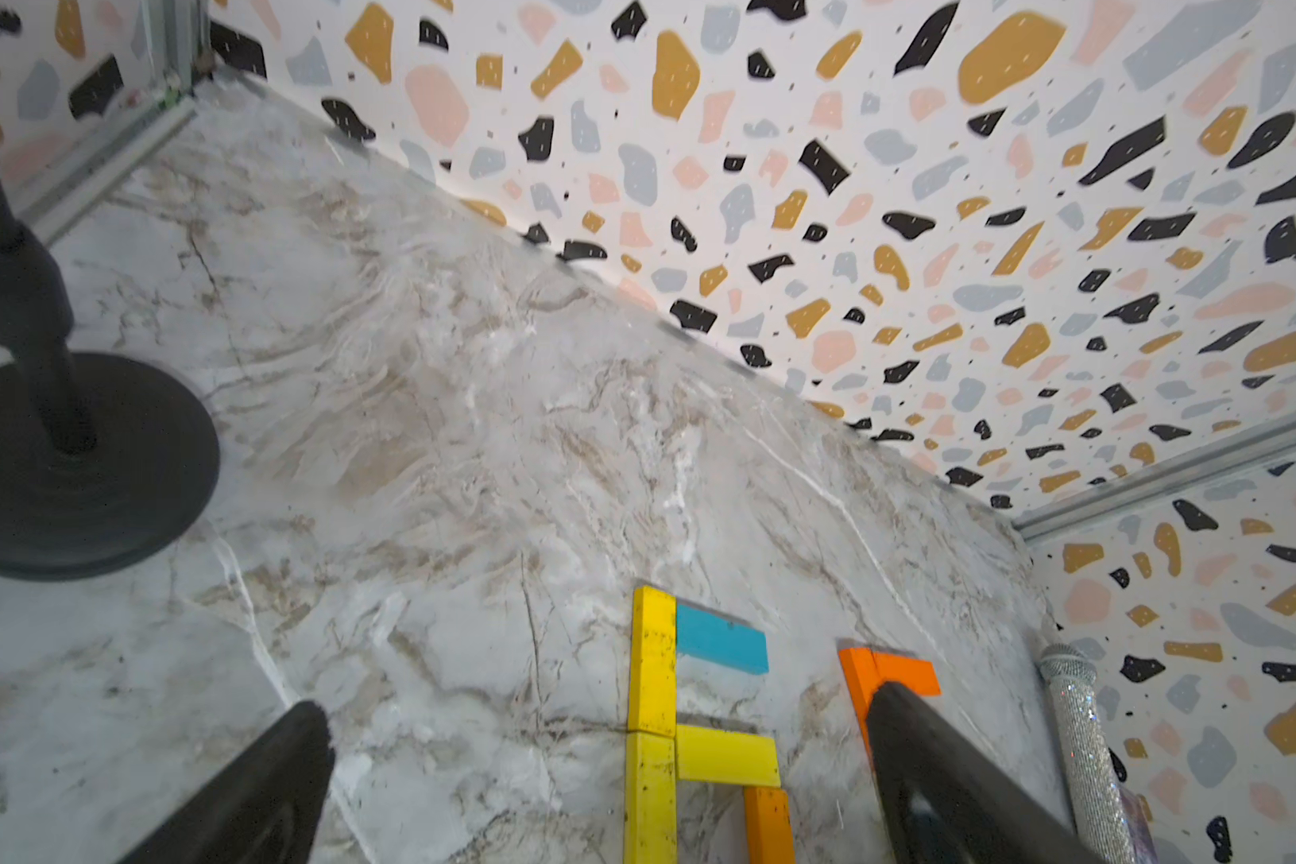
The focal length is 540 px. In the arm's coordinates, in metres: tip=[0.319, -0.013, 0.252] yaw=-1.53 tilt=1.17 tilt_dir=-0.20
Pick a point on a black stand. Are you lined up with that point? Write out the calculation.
Black stand: at (60, 472)
Going straight down, the gripper lands at: (337, 803)
Gap right in the picture: about -0.158 m
Gap up in the picture: about 0.119 m
Picture right, in the arm's axes = (cos(yaw), sin(yaw)) = (cos(-1.53), sin(-1.53)) = (0.041, -0.999)
Picture up, in the arm's axes = (-sin(yaw), cos(yaw)) = (0.999, 0.041)
Move = gap right * picture right + gap up * picture up = -0.158 * (0.041, -0.999) + 0.119 * (0.999, 0.041) = (0.112, 0.163) m
New position = tip + move = (0.319, -0.013) + (0.112, 0.163) = (0.431, 0.150) m
Length of the move = sqrt(0.112^2 + 0.163^2) = 0.198 m
Lined up (within 0.02 m)? 0.198 >= 0.02, so no
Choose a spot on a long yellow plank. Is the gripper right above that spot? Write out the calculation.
Long yellow plank: at (717, 757)
Going straight down, the gripper lands at: (337, 803)
Gap right in the picture: about 0.234 m
Gap up in the picture: about 0.028 m
Picture right, in the arm's axes = (cos(yaw), sin(yaw)) = (cos(-1.53), sin(-1.53)) = (0.041, -0.999)
Picture up, in the arm's axes = (-sin(yaw), cos(yaw)) = (0.999, 0.041)
Move = gap right * picture right + gap up * picture up = 0.234 * (0.041, -0.999) + 0.028 * (0.999, 0.041) = (0.038, -0.233) m
New position = tip + move = (0.319, -0.013) + (0.038, -0.233) = (0.357, -0.246) m
Length of the move = sqrt(0.038^2 + (-0.233)^2) = 0.236 m
Lined up (within 0.02 m)? 0.236 >= 0.02, so no
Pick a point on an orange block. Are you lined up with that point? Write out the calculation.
Orange block: at (771, 836)
Going straight down, the gripper lands at: (337, 803)
Gap right in the picture: about 0.274 m
Gap up in the picture: about -0.012 m
Picture right, in the arm's axes = (cos(yaw), sin(yaw)) = (cos(-1.53), sin(-1.53)) = (0.041, -0.999)
Picture up, in the arm's axes = (-sin(yaw), cos(yaw)) = (0.999, 0.041)
Move = gap right * picture right + gap up * picture up = 0.274 * (0.041, -0.999) + (-0.012) * (0.999, 0.041) = (-0.001, -0.274) m
New position = tip + move = (0.319, -0.013) + (-0.001, -0.274) = (0.318, -0.287) m
Length of the move = sqrt((-0.001)^2 + (-0.274)^2) = 0.274 m
Lined up (within 0.02 m)? 0.274 >= 0.02, so no
